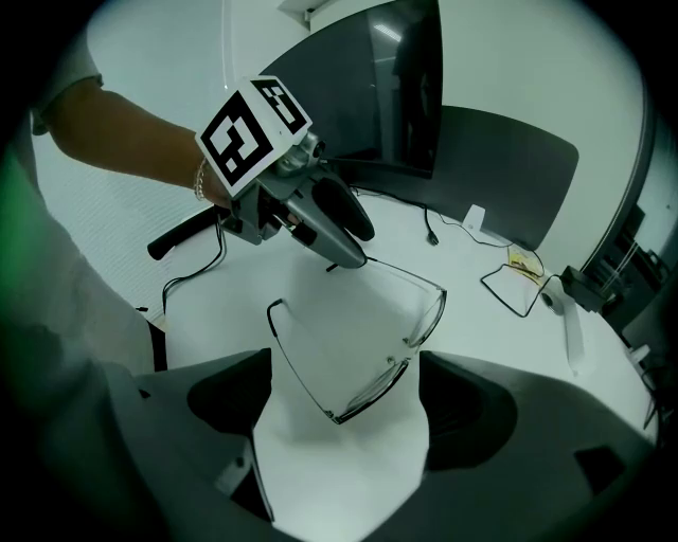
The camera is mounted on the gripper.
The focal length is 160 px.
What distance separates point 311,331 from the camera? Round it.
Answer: 0.17m
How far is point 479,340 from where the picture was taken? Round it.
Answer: 0.14m
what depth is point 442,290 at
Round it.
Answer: 0.20m
